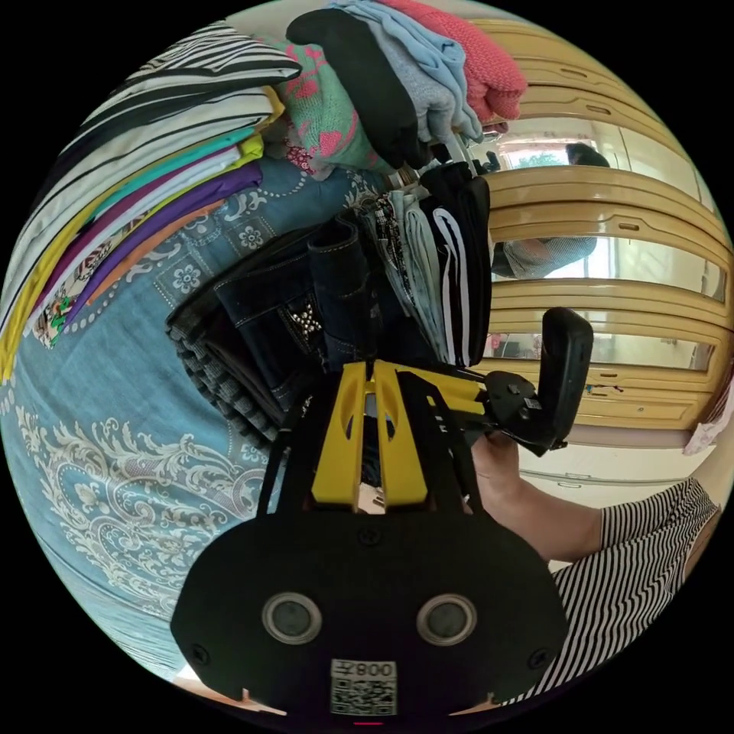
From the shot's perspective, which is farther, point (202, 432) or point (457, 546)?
point (202, 432)

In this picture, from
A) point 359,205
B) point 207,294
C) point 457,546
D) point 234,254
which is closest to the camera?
point 457,546

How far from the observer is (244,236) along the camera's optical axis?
1.074 feet

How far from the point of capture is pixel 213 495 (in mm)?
372

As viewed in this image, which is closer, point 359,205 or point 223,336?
point 223,336

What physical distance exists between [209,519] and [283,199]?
0.76 m

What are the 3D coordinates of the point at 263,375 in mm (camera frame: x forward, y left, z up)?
(266, 143, -2)

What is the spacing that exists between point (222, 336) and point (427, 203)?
43.0 centimetres

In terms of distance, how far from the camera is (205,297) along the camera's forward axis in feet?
0.74

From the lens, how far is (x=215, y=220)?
0.905 feet

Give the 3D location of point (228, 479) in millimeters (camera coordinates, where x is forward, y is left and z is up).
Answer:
(402, 335, -248)

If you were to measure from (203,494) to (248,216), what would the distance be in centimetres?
60.6

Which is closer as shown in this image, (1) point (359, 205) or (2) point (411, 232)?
(2) point (411, 232)

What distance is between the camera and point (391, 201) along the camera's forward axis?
13.66 inches

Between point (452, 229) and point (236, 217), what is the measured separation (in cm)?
41.5

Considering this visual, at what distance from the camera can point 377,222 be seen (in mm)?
387

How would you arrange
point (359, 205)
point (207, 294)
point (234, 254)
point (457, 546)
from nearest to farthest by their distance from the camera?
point (457, 546), point (207, 294), point (234, 254), point (359, 205)

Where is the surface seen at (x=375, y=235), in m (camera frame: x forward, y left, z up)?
(0.404, -0.010, 0.295)

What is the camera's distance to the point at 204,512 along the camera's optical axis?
350 mm

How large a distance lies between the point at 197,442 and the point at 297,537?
462mm

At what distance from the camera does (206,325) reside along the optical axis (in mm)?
225

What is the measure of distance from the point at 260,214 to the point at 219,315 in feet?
0.89

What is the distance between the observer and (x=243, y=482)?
0.43 m
